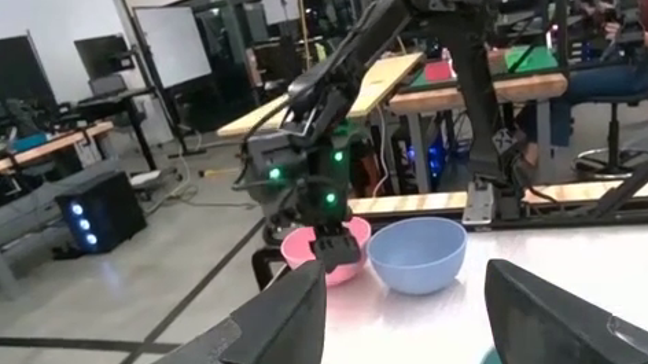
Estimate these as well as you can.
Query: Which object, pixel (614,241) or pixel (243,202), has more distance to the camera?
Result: pixel (243,202)
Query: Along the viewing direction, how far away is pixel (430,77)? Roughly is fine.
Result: about 2.3m
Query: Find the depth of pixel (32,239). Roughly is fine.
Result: about 3.2m
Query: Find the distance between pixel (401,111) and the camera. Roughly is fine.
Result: about 2.2m
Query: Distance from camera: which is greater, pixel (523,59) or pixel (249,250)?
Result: pixel (249,250)
